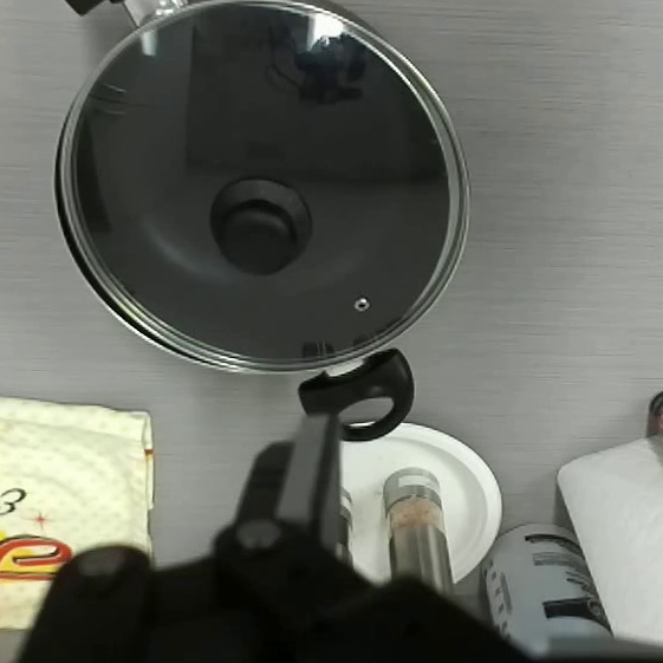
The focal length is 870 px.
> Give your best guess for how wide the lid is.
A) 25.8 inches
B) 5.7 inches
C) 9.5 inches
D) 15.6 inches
C
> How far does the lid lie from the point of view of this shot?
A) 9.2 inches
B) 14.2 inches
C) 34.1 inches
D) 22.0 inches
D
